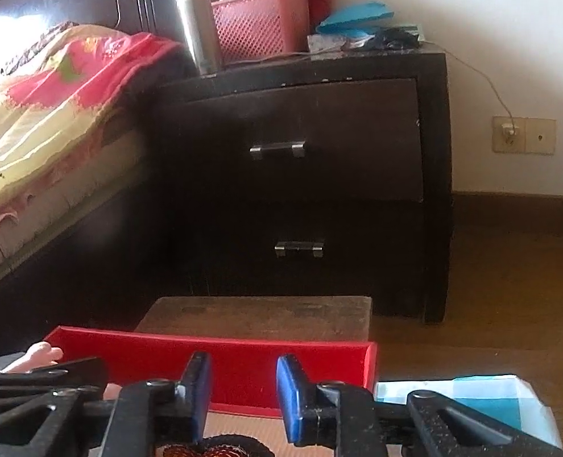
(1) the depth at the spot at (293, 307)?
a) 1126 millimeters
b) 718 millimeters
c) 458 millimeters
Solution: c
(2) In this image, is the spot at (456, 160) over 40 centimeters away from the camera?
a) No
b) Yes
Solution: b
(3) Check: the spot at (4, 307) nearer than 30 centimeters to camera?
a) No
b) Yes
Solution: a
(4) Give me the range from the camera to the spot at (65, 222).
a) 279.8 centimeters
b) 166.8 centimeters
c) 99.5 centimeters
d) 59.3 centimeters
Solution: d
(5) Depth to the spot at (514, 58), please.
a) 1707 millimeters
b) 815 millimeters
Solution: b
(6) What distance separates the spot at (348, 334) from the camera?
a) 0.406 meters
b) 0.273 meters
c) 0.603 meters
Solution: a
